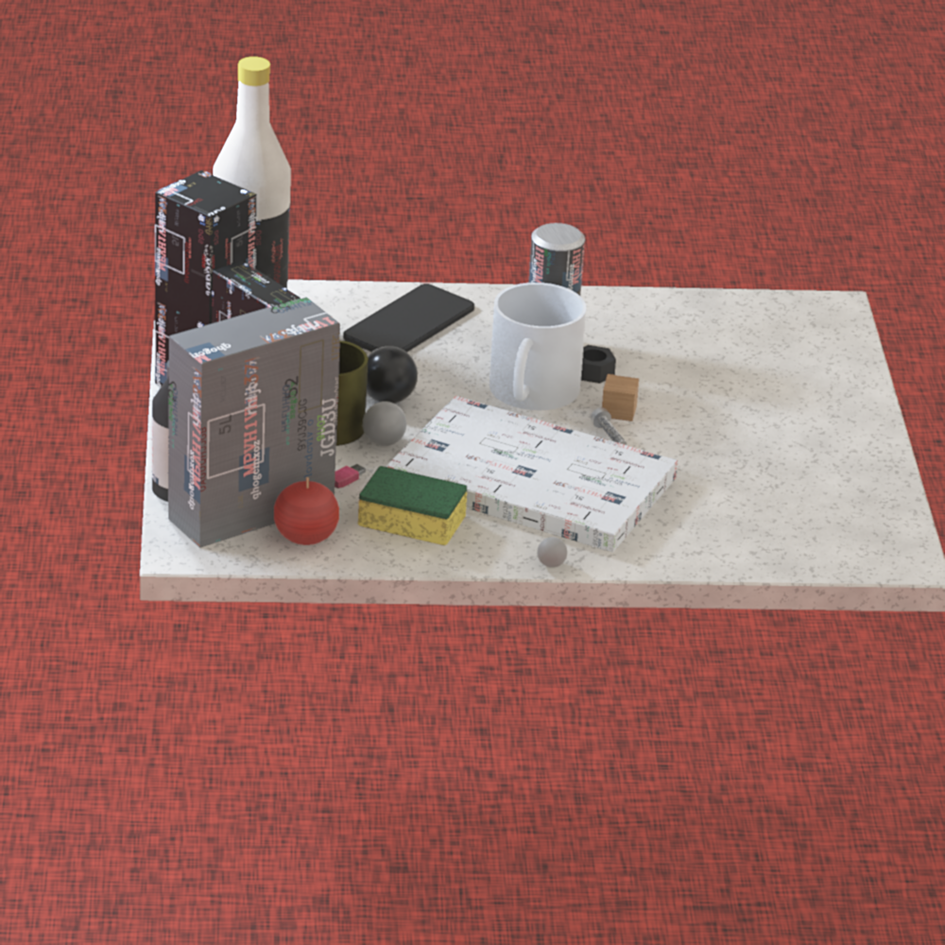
<question>Please report the distance between the lens and the sponge at (412, 505). (in feet) Digits only.</question>
<answer>10.6</answer>
<question>Depth to the cube at (621, 397), please. (in feet) Digits only.</question>
<answer>11.3</answer>
<question>Where along the depth axis is the box at (540, 472), counting from the camera, in feet? Digits only.</question>
<answer>10.9</answer>
<question>What depth would a depth sensor at the camera report for the phone at (409, 319), in feet? Digits only.</question>
<answer>11.8</answer>
<question>Depth check: which is nearer the camera, the spot at pixel (301, 391) or the spot at pixel (42, 863)?</question>
<answer>spot at pixel (301, 391)</answer>
<question>Estimate how far from the lens the spot at pixel (220, 429) is. (in feet) Digits only.</question>
<answer>10.4</answer>
<question>depth of the spot at pixel (276, 331)
(in feet) Digits only.</question>
<answer>10.4</answer>
